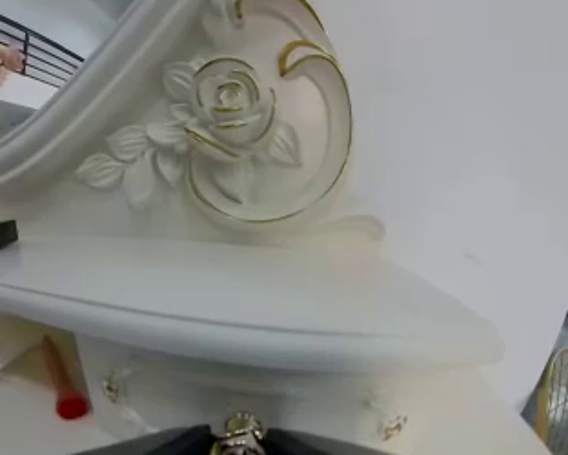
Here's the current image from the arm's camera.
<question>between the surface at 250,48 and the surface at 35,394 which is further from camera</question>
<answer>My answer is the surface at 250,48.</answer>
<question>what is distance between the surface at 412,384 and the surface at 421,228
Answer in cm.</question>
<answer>roughly 14 centimeters</answer>
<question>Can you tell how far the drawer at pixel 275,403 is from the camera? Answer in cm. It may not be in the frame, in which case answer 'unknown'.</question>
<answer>Close to 9 centimeters.</answer>
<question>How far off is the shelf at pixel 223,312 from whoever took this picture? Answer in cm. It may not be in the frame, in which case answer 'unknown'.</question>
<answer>Somewhere near 8 centimeters.</answer>
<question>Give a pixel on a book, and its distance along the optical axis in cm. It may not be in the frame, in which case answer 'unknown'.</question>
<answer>unknown</answer>
